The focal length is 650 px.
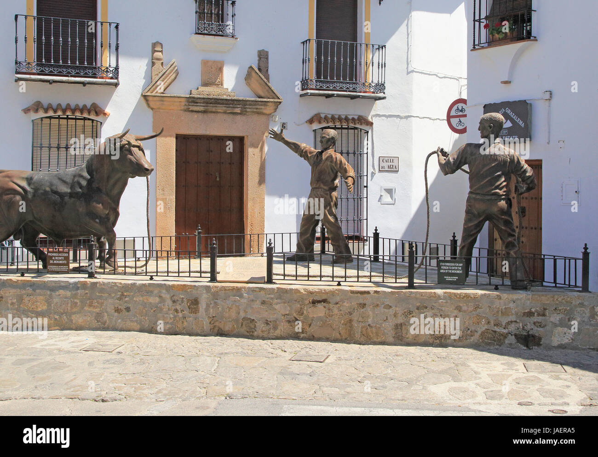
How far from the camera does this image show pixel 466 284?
761 centimetres

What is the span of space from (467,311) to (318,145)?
556 centimetres

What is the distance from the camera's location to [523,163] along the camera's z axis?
25.4ft

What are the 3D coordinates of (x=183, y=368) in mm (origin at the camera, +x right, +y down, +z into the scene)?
(-1137, 1383, 6406)

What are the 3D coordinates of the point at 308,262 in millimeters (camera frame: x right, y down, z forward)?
(109, 396, 7500)

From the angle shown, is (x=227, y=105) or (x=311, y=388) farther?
(x=227, y=105)

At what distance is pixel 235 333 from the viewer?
25.0 ft

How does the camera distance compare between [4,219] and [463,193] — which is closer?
[4,219]

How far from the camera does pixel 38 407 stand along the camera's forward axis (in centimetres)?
525

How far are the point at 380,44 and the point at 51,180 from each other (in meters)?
6.73

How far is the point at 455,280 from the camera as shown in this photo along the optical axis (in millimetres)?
7535

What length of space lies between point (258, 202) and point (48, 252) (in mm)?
4356

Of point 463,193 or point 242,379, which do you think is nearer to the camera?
point 242,379

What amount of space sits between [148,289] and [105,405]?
244 centimetres

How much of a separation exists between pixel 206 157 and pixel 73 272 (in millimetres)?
3988

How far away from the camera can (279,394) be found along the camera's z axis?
571cm

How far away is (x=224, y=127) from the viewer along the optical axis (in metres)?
11.6

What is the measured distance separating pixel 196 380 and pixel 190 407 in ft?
2.39

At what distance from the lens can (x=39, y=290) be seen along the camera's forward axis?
784 cm

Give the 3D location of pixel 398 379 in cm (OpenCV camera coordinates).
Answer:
(95, 143, 617)

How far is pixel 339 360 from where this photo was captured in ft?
22.3
